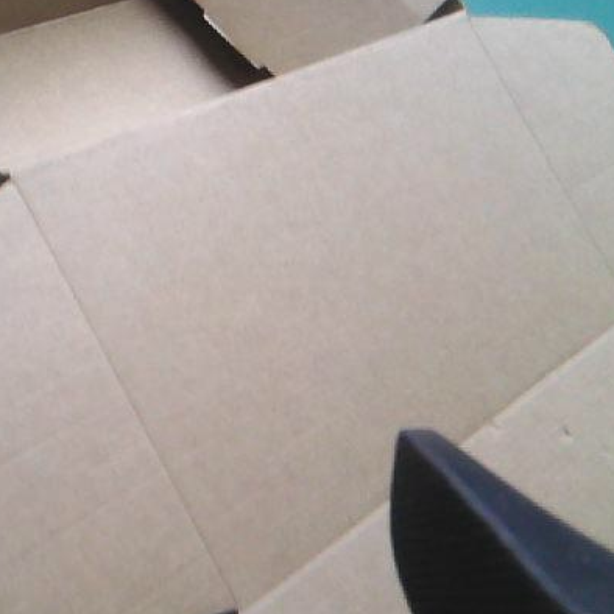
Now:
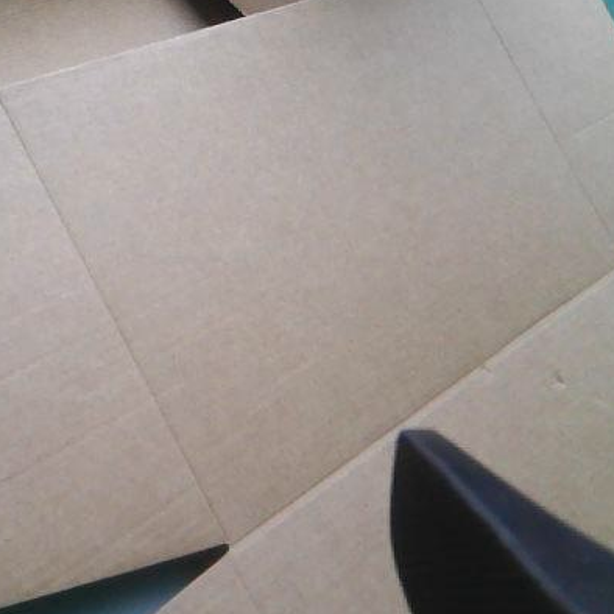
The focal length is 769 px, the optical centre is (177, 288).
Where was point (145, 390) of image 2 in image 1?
[156, 462]
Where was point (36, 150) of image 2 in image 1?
[49, 227]
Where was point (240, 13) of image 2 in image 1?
[251, 64]
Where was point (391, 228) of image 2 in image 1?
[399, 288]
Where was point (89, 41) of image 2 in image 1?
[101, 92]
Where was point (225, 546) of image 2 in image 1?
[234, 611]
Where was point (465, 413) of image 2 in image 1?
hidden
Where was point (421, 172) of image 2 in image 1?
[429, 230]
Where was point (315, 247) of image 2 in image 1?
[323, 310]
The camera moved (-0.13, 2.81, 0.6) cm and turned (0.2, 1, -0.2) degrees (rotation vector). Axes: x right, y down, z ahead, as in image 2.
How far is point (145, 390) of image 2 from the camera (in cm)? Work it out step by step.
Match in image 1: (156, 462)
Lens distortion: small
With the camera's turn undone = (156, 462) rotated by (-0.2, -1, 0.2) degrees = (142, 465)
Parallax in y = 465 - 390 = 75 px
Pixels from centre = 465 - 288 = 177 px
Depth = (focal length * move down - pixels from centre * move ahead) / parallax = (769 * 2.81 - 177 * 0.6) / 75 = (2160.89 - 106.2) / 75 = 2054.69 / 75 = 27.4 cm
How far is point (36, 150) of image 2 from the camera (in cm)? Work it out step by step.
Match in image 1: (49, 227)
Lens distortion: small
With the camera's turn undone = (49, 227) rotated by (-0.2, -1, 0.2) degrees = (35, 229)
Parallax in y = 229 - 150 = 79 px
Pixels from centre = 229 - 288 = -59 px
Depth = (focal length * move down - pixels from centre * move ahead) / parallax = (769 * 2.81 - (-59) * 0.6) / 79 = (2160.89 - (-35.4)) / 79 = 2196.29 / 79 = 27.8 cm
